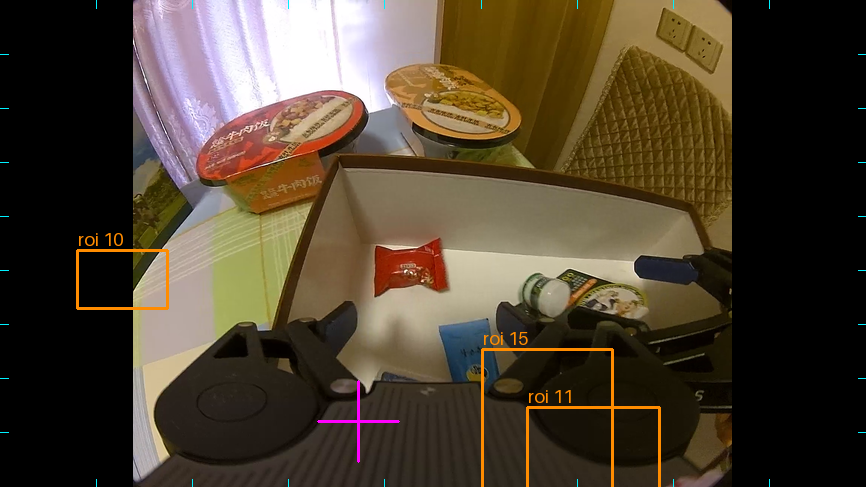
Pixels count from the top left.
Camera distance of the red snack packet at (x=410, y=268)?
24.5 cm
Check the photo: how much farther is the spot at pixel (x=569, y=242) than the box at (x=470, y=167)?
6.4 cm
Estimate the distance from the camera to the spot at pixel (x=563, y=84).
57.7 cm
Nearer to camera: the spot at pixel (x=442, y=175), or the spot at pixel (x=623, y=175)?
The spot at pixel (x=442, y=175)
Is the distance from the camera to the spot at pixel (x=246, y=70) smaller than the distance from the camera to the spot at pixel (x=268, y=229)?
No
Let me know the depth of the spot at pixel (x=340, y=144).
24.9 cm
